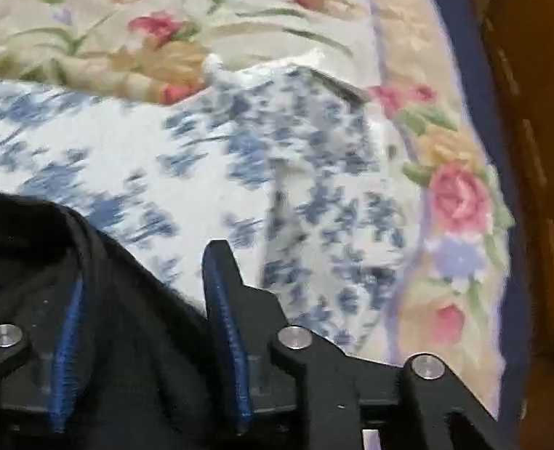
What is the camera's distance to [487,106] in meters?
0.738

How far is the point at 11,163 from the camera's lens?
199 mm

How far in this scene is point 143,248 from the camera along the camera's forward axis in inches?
7.59

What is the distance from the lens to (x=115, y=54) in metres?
0.616

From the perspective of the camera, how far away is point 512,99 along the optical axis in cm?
142.1

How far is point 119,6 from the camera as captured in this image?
68.9 cm

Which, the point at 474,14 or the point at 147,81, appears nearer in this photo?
the point at 147,81

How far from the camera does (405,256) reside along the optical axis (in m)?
0.491

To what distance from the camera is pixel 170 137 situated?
0.742ft

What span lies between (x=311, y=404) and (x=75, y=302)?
0.053 m

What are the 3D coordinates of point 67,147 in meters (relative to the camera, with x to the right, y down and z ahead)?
(-0.108, -0.039, 0.211)

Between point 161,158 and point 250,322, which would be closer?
point 250,322

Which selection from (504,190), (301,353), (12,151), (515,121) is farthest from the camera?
(515,121)

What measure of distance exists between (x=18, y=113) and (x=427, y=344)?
457 millimetres

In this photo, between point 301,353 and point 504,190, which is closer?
point 301,353

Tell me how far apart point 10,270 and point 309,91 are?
1.720ft

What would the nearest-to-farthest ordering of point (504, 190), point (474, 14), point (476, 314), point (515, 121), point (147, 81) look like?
point (476, 314)
point (147, 81)
point (504, 190)
point (474, 14)
point (515, 121)

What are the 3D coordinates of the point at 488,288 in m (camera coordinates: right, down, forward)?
(0.279, 0.092, 0.535)

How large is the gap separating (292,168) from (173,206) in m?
0.318

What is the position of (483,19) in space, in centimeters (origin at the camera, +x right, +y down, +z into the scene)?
(95.3, -79.5, 164.6)

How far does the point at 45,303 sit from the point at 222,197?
135 mm

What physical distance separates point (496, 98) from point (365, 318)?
1.889ft

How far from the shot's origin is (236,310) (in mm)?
94
